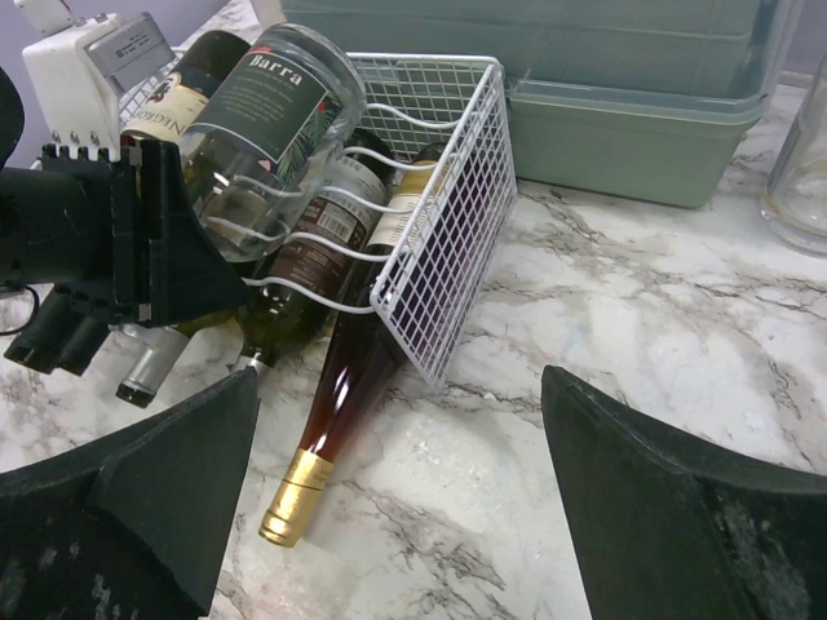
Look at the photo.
If a hand at the photo's centre reaches for the gold cap at pixel x=286, y=522, does it go left or right?
=> left
If an object sitting exactly at the photo's centre swapped places with the gold cap at pixel x=286, y=522, which way would the gold cap at pixel x=286, y=522 move, right or left?
=> right
